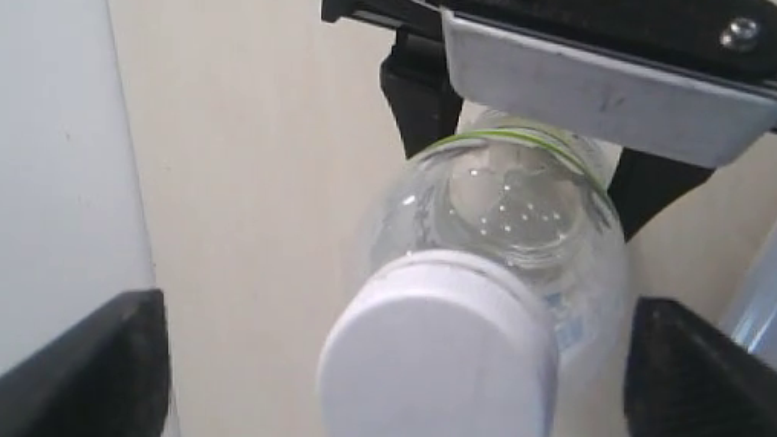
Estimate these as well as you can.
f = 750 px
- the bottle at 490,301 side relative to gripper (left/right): right
